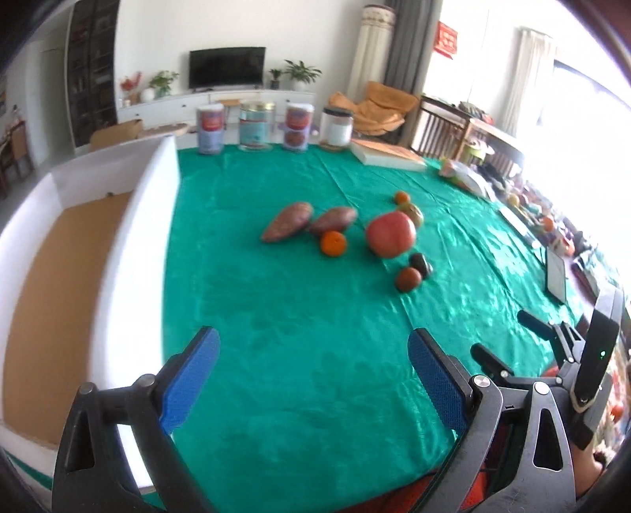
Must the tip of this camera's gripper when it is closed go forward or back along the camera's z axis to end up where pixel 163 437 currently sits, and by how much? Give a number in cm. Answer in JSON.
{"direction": "back", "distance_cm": 8.8}

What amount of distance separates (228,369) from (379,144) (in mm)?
685

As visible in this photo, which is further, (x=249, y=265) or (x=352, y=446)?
(x=249, y=265)

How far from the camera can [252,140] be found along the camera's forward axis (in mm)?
521

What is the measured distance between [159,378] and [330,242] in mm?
264

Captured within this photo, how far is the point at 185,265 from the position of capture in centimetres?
27.4

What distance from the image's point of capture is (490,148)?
1644 mm

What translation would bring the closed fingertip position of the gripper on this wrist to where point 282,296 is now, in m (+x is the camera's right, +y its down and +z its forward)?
(-0.034, 0.004, 0.137)

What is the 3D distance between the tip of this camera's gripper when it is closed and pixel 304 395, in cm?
10.6

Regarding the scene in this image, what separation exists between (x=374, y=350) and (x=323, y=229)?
166 mm

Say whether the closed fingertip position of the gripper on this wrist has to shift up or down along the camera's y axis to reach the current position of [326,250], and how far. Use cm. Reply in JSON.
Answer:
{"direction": "up", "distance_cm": 4.9}

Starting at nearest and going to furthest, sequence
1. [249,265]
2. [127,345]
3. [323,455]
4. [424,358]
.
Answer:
[424,358] < [127,345] < [323,455] < [249,265]

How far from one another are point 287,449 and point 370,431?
0.247 ft

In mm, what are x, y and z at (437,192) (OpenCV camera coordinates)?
(316, -174, 540)

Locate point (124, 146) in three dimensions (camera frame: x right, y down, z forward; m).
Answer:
(-0.342, -0.209, 0.306)

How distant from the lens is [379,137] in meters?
1.923

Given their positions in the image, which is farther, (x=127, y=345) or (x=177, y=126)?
(x=177, y=126)

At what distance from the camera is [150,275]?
0.688ft

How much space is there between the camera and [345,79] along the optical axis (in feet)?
7.815

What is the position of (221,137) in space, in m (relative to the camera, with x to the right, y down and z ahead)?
(-0.219, -0.297, 0.500)

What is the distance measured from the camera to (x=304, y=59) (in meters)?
2.112

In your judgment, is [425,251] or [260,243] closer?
[260,243]

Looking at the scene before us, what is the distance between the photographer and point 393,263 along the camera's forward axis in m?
0.330

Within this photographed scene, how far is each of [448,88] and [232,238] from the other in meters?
3.017

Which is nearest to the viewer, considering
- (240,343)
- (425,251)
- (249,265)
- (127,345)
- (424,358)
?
(424,358)

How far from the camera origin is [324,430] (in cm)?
17.3

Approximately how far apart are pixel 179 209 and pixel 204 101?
260.2 centimetres
